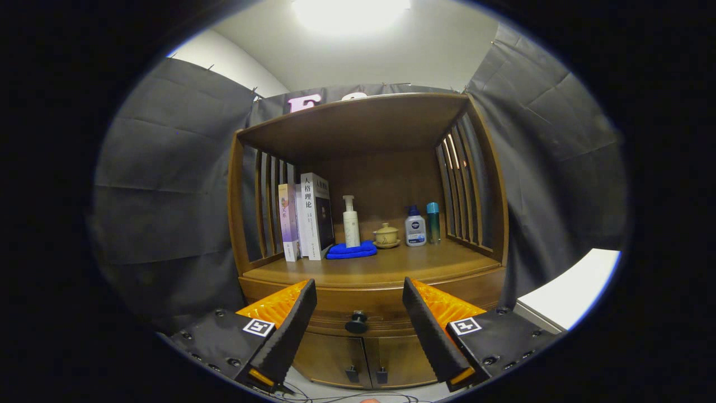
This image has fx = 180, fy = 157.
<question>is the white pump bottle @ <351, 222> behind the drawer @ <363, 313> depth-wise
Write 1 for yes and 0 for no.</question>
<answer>1</answer>
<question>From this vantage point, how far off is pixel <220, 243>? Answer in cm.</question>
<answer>Approximately 76.3 centimeters.</answer>
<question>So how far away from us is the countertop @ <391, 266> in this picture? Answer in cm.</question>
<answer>Approximately 37.4 centimeters.</answer>
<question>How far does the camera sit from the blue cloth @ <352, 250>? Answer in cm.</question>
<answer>Approximately 47.9 centimeters.</answer>
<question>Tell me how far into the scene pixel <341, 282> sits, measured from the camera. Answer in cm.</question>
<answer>Approximately 30.6 centimeters.</answer>
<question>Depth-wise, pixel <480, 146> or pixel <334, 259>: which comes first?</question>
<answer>Pixel <480, 146>.</answer>
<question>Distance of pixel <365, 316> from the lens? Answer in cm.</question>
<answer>Approximately 27.2 centimeters.</answer>
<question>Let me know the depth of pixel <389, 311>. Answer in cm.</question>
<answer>Approximately 26.9 centimeters.</answer>
